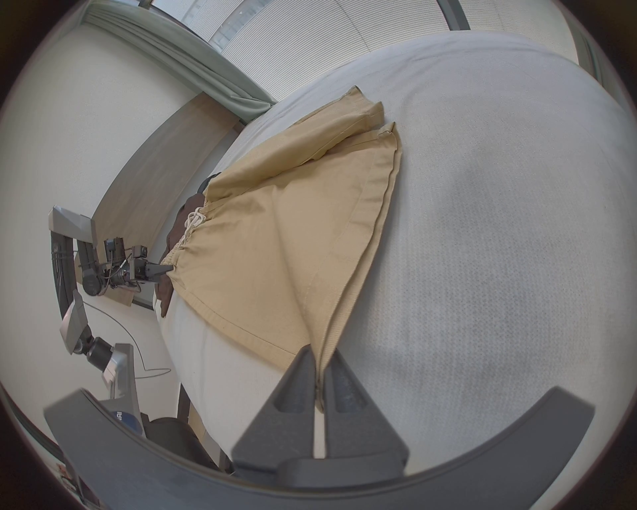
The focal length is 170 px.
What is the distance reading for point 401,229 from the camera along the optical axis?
0.360ft

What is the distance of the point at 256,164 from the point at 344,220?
0.600 feet

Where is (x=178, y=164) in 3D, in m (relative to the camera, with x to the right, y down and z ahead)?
(-0.849, -0.552, 0.795)

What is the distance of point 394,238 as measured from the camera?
110 millimetres

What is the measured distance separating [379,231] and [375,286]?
35mm

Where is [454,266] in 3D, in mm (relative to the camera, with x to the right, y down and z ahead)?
(77, 6, 81)

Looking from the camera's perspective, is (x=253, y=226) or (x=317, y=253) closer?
(x=317, y=253)

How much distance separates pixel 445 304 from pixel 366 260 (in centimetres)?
5.2

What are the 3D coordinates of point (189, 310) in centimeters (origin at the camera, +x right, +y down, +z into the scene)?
(-24.6, 10.6, 27.6)

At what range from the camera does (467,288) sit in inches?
2.86

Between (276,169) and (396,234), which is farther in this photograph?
(276,169)

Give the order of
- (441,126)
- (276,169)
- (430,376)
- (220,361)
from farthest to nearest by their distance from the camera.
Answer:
(276,169) → (220,361) → (441,126) → (430,376)

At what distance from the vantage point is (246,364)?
14.2 centimetres

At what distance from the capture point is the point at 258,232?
198mm

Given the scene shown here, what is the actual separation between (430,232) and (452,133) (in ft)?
0.358

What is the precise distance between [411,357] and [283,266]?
0.387 ft

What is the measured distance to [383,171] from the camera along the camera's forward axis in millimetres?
127

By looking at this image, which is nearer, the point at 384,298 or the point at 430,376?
the point at 430,376

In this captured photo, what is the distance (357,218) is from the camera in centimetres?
12.1

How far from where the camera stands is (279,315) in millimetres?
134

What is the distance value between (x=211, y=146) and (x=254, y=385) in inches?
54.17

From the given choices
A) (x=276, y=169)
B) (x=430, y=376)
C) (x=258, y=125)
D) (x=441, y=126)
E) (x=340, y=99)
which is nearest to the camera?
(x=430, y=376)

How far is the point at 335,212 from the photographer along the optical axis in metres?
0.134
